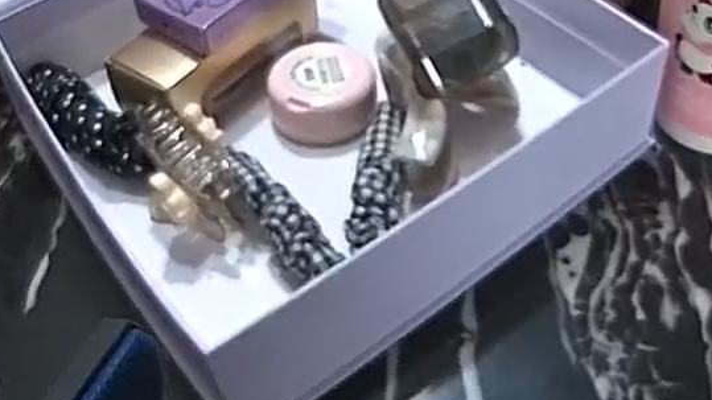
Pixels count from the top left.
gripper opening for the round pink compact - 4.7 centimeters
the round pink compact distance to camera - 34.9 centimeters
